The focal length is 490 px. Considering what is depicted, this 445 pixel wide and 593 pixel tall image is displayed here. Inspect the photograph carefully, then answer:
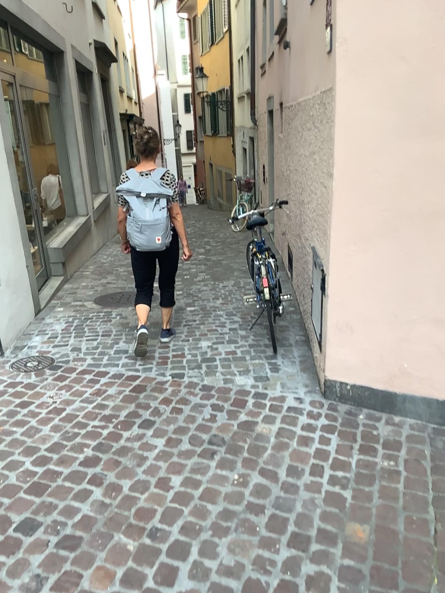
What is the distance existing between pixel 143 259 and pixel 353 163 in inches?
66.6

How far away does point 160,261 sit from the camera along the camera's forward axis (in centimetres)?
359

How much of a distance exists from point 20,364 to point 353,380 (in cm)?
217

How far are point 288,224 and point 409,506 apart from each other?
9.10ft

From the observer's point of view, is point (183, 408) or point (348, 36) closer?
point (348, 36)

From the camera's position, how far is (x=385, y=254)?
2488 mm

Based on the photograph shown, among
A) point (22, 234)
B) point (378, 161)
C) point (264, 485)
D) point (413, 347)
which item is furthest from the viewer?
point (22, 234)

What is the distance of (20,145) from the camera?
4.35 meters

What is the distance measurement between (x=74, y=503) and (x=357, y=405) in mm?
1537

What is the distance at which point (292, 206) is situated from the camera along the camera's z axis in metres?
4.18

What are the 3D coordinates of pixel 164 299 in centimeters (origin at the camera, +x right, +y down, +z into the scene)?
(-44, 2, 375)

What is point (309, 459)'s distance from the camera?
2.34 meters

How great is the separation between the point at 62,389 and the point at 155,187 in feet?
4.60

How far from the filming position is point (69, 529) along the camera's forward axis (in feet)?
6.45

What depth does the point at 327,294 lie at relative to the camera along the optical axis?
2683 millimetres

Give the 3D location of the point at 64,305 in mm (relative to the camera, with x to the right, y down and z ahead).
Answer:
(-1444, 86, 4516)

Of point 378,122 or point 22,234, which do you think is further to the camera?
point 22,234

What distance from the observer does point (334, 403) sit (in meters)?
2.76

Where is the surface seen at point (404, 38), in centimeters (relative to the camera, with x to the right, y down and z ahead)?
(79, -113, 214)

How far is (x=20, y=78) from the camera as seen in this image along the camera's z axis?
438cm

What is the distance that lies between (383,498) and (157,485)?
0.97 metres

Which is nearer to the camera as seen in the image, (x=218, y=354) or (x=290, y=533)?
(x=290, y=533)

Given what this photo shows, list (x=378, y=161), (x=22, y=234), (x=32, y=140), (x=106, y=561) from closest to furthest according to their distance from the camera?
1. (x=106, y=561)
2. (x=378, y=161)
3. (x=22, y=234)
4. (x=32, y=140)
